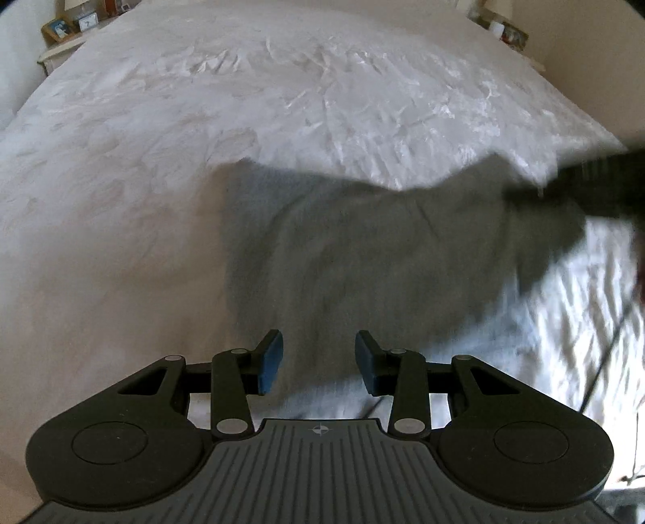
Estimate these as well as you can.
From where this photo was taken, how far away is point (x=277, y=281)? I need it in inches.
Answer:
10.3in.
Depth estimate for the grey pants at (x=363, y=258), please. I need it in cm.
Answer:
28.6cm.
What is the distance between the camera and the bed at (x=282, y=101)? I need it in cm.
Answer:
39.5cm.
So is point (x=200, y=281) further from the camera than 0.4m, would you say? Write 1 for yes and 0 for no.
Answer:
0
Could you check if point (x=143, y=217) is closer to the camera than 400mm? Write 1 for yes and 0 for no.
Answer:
1
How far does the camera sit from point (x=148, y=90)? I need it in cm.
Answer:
39.0cm.
